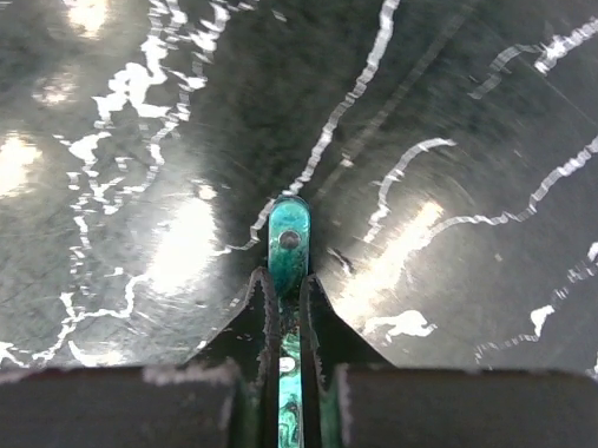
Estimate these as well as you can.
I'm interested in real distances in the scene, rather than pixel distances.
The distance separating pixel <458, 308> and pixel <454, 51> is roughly 3.3 inches.
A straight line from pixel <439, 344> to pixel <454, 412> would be 5.6 inches long.
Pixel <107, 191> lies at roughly 5.4 inches from the camera.
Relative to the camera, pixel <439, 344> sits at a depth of 6.5 inches.
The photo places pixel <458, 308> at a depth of 6.3 inches.
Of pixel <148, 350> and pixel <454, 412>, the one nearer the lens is pixel <454, 412>.
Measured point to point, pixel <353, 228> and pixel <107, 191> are 3.0 inches apart.
